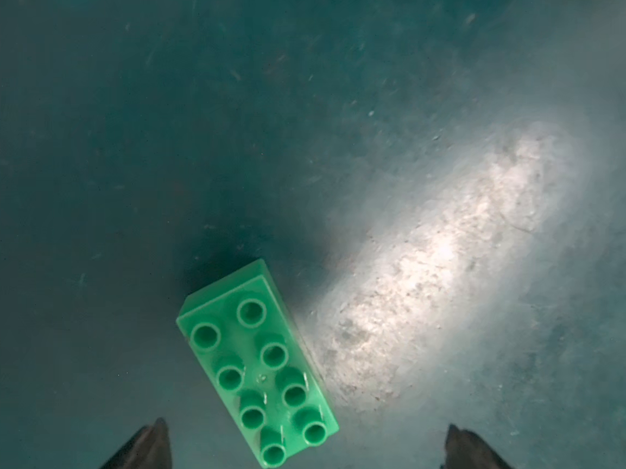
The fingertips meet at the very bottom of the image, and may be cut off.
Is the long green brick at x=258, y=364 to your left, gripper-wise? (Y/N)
Y
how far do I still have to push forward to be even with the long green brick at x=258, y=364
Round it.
About 0.03 meters
